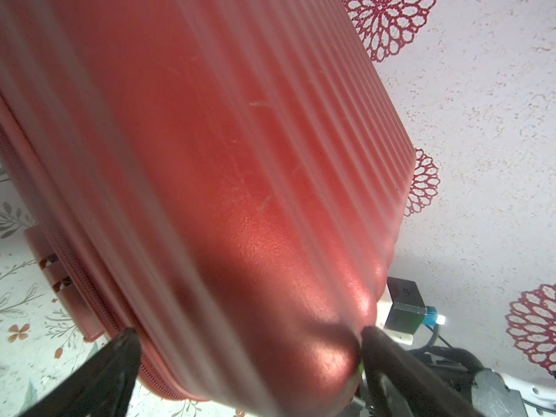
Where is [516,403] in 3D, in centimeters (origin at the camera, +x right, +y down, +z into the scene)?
(25.3, 19.5, 27.6)

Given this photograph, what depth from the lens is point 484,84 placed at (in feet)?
1.605

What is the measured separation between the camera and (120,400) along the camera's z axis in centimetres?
7.7

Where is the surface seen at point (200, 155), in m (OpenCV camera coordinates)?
(-0.028, -0.017, 0.080)

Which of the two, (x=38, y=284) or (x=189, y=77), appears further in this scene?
(x=38, y=284)

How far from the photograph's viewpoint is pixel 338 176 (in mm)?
135

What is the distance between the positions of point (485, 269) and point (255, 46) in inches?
27.25

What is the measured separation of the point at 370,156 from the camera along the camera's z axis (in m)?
0.186

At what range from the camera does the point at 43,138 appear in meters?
0.084

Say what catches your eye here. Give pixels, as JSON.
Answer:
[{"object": "zipper", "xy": [90, 288]}]

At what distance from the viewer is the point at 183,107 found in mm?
79

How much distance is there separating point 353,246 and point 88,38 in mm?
134

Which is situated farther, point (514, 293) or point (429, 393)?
point (514, 293)

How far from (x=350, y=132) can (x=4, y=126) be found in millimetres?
185

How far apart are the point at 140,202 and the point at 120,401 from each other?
0.215ft

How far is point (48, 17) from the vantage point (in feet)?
0.229

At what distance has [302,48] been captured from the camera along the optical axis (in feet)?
0.503

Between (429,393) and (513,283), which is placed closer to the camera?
(429,393)
